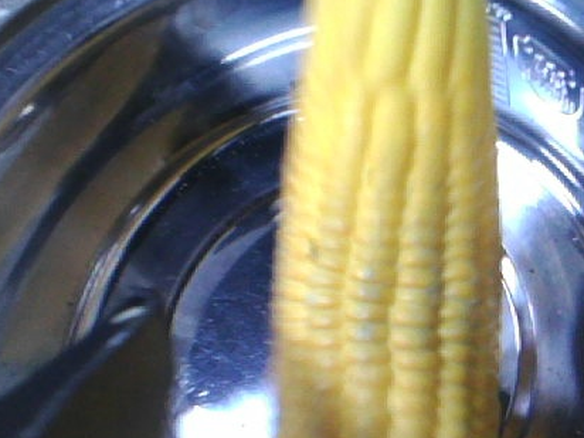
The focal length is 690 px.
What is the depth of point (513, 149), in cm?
21.3
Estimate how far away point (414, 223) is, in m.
0.127
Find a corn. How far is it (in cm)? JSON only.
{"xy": [387, 289], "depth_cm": 12.6}
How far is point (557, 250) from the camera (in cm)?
20.9
